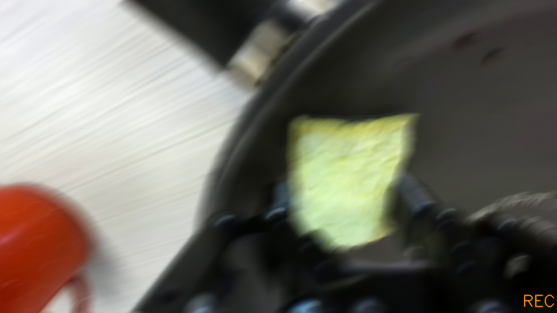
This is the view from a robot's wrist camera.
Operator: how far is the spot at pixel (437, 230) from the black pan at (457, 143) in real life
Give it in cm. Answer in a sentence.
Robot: The estimated distance from the spot at pixel (437, 230) to the black pan at (457, 143) is 6.5 centimeters.
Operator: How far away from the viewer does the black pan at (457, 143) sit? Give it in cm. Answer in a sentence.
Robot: The black pan at (457, 143) lies at roughly 15.5 centimeters from the camera.
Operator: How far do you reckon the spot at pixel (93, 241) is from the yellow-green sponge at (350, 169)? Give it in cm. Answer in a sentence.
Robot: The estimated distance from the yellow-green sponge at (350, 169) to the spot at pixel (93, 241) is 20.2 centimeters.
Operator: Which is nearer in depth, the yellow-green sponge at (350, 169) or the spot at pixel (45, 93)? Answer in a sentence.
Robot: Between the yellow-green sponge at (350, 169) and the spot at pixel (45, 93), the one that comes first in depth is the yellow-green sponge at (350, 169).
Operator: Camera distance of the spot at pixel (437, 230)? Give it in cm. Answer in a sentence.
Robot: The distance between the lens and the spot at pixel (437, 230) is 10.8 centimeters.
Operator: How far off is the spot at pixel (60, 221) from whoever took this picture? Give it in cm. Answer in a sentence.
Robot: The z-distance from the camera to the spot at pixel (60, 221) is 21.1 centimeters.
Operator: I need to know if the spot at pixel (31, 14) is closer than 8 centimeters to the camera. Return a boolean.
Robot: false
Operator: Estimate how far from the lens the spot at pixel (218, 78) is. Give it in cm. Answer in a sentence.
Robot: The spot at pixel (218, 78) has a depth from the camera of 16.1 centimeters.
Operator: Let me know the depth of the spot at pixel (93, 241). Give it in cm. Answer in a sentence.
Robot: Along the camera's viewing axis, the spot at pixel (93, 241) is 23.7 centimeters out.
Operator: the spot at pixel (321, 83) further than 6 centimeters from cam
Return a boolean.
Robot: true
